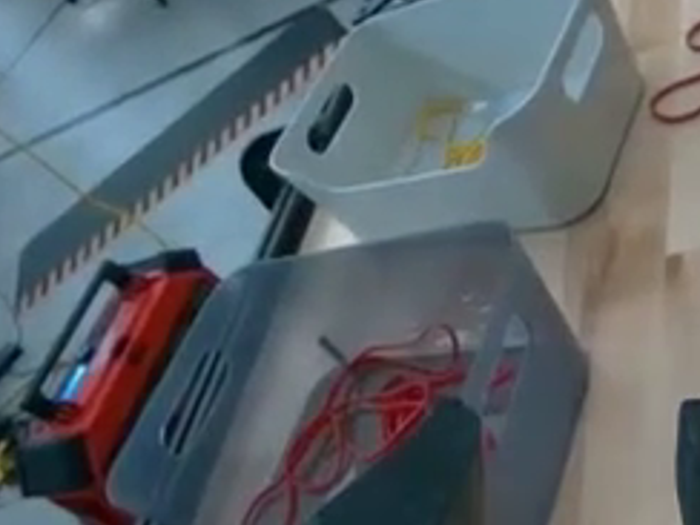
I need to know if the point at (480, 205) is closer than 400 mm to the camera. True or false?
false
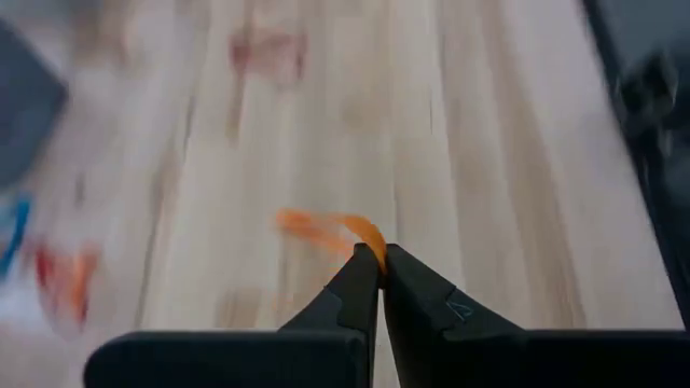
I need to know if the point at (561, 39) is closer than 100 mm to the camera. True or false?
false
